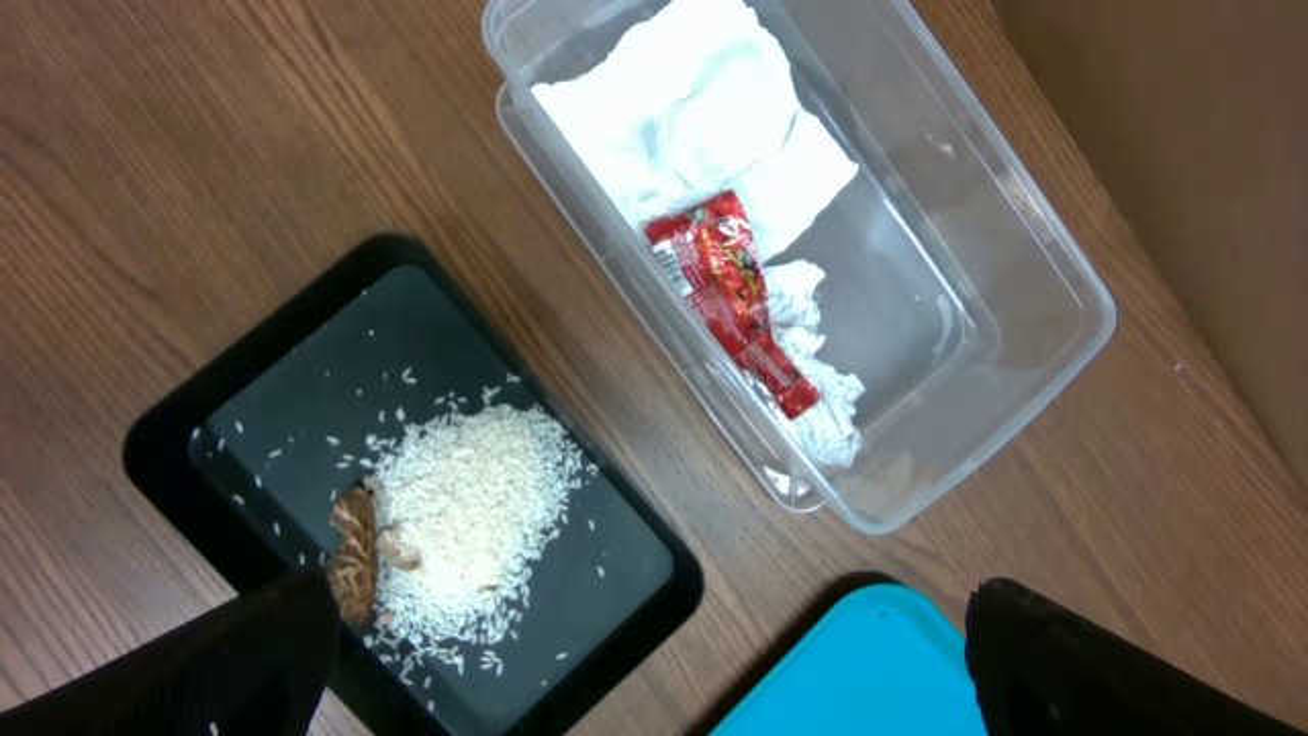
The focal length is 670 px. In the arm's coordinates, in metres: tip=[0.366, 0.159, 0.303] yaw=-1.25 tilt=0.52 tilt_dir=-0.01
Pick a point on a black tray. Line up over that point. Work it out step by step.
Black tray: at (307, 381)
Spot straight below the gripper: (562, 446)
Offset right in the picture ~ -0.145 m
Offset up in the picture ~ 0.037 m
Picture right, in the arm's axes = (cos(yaw), sin(yaw)) = (cos(-1.25), sin(-1.25)) = (0.315, -0.949)
Picture up, in the arm's axes = (-sin(yaw), cos(yaw)) = (0.949, 0.315)
Move = offset right * picture right + offset up * picture up = -0.145 * (0.315, -0.949) + 0.037 * (0.949, 0.315) = (-0.011, 0.149) m
Goal = tip + move = (0.366, 0.159) + (-0.011, 0.149) = (0.355, 0.308) m
Distance to move = sqrt((-0.011)**2 + 0.149**2) = 0.149 m
Lined up to begin with (within 0.02 m)? 0.149 >= 0.02, so no
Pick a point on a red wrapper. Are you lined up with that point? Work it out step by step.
Red wrapper: at (706, 252)
Spot straight below the gripper: (562, 446)
Offset right in the picture ~ 0.077 m
Offset up in the picture ~ 0.111 m
Picture right, in the arm's axes = (cos(yaw), sin(yaw)) = (cos(-1.25), sin(-1.25)) = (0.315, -0.949)
Picture up, in the arm's axes = (-sin(yaw), cos(yaw)) = (0.949, 0.315)
Move = offset right * picture right + offset up * picture up = 0.077 * (0.315, -0.949) + 0.111 * (0.949, 0.315) = (0.130, -0.038) m
Goal = tip + move = (0.366, 0.159) + (0.130, -0.038) = (0.496, 0.121) m
Distance to move = sqrt(0.130**2 + (-0.038)**2) = 0.135 m
Lined up (within 0.02 m)? 0.135 >= 0.02, so no
